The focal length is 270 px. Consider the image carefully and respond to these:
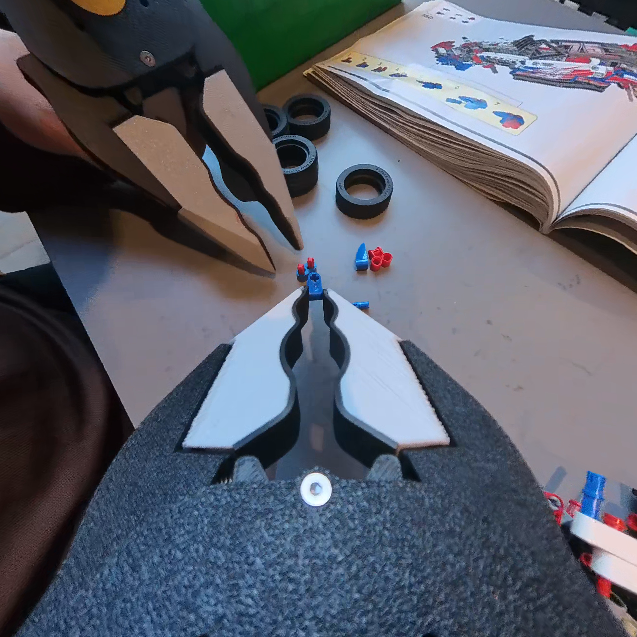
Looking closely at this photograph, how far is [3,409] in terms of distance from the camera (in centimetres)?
14.2

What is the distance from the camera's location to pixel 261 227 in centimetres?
20.6

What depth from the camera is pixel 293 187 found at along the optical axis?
0.205m

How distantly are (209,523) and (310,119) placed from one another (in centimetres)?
29.8

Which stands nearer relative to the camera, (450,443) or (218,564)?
(218,564)

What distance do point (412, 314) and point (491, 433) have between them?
0.117 metres

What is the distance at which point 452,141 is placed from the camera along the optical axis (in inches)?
7.99

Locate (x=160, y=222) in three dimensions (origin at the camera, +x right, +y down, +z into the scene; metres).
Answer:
(-0.124, -0.076, 0.210)

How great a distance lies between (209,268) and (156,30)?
4.72 inches

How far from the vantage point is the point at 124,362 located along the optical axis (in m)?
0.171

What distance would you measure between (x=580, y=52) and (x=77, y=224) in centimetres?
43.7

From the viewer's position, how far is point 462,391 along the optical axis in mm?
78

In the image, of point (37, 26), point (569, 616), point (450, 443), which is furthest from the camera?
point (37, 26)

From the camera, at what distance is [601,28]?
0.285 meters

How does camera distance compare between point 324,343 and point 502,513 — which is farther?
point 324,343

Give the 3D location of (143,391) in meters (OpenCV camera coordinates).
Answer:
(-0.107, 0.045, 0.164)

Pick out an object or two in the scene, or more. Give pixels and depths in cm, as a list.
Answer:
- small blue connector (314, 284): 15.0 cm
- grey table (482, 327): 17.3 cm

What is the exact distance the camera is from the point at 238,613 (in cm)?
3.8
